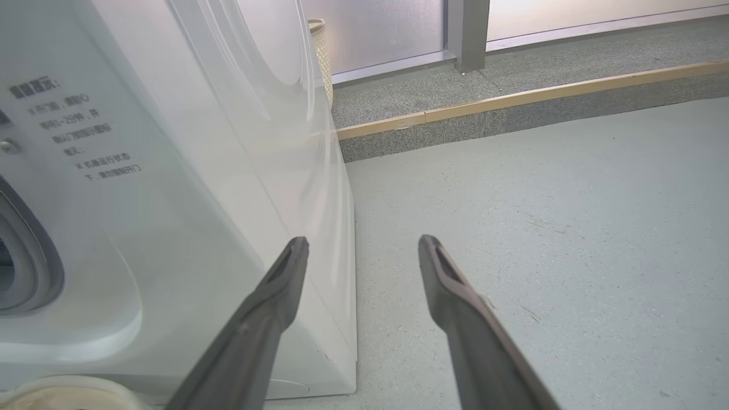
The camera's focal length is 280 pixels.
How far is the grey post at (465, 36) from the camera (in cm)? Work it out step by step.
Actual size ≈ 11.9 cm
Edges: (446, 36), (486, 36)
Size in pixels = 486 - 446 = 40 px
Depth = focal length · actual size / size in pixels = 280 · 11.9 / 40 = 83.3 cm
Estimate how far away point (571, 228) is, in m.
0.517
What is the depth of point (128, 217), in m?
0.140
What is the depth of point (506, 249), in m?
0.515
